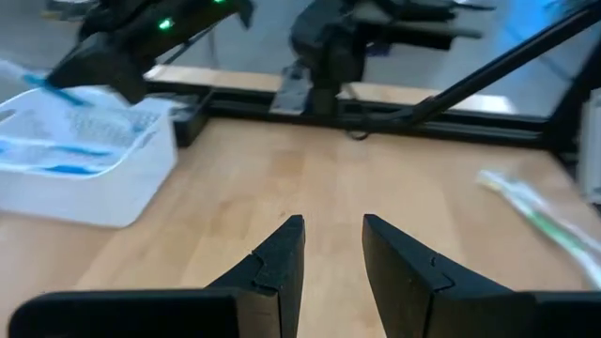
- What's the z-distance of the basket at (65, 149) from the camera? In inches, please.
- about 15.1 inches
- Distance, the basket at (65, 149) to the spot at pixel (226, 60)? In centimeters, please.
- about 244.1 centimeters
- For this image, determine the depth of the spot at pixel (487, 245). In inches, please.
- about 13.0 inches
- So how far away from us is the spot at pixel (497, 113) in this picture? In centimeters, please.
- about 50.6 centimeters
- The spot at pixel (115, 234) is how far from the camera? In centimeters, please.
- about 32.4 centimeters
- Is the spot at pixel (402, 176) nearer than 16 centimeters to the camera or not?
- no
